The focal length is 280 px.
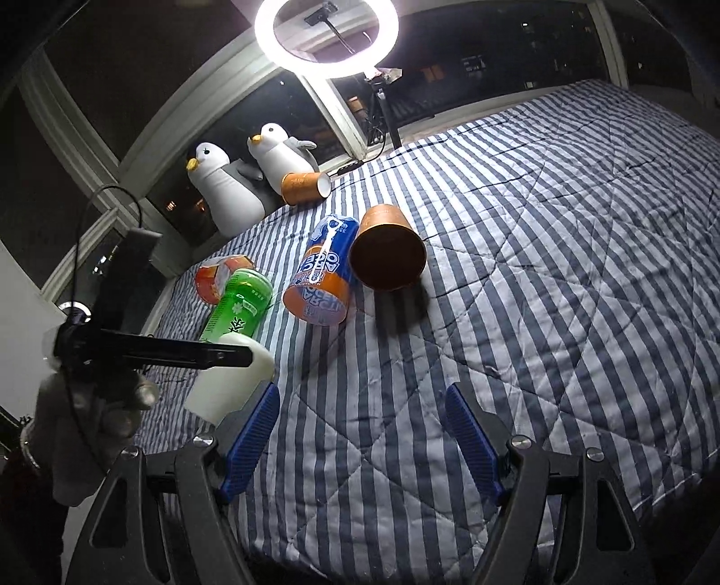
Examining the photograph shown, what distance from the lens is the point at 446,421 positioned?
18.3 centimetres

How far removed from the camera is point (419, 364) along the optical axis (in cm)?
22.1

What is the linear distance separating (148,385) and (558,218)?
42.6 cm

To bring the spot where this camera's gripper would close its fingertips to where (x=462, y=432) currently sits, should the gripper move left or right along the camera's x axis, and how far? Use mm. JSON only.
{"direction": "right", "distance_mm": 35}

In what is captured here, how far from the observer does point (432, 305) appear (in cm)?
25.0

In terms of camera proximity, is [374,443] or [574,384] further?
[374,443]

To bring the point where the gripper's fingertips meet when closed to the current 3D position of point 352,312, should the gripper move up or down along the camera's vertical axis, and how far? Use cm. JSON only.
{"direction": "up", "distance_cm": 3.6}

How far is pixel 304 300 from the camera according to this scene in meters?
0.274

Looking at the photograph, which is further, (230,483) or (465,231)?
(465,231)

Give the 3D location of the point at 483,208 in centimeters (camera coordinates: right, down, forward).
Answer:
(14.6, -12.4, 29.2)

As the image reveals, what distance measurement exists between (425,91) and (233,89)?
473 mm

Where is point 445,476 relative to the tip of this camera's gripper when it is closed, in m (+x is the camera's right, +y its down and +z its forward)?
(0.056, 0.075, 0.029)

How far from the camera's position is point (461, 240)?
0.280m

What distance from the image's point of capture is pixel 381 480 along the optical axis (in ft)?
0.582

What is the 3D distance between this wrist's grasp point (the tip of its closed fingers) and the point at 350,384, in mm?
116

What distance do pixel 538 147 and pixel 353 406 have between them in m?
0.440

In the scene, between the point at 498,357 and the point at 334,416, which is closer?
the point at 498,357

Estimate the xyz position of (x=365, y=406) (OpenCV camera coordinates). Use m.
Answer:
(0.004, 0.078, 0.221)

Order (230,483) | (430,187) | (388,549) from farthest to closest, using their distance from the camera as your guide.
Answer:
(430,187)
(388,549)
(230,483)

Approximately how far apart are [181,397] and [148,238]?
1.041 ft

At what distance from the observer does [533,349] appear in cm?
17.8

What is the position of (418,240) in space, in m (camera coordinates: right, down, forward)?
(0.052, -0.066, 0.247)

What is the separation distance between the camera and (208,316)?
1.591ft

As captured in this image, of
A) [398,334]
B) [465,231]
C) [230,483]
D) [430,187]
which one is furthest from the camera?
[430,187]

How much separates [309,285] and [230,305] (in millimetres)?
146

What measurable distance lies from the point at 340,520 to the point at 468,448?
0.504 ft

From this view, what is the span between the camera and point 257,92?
0.501m
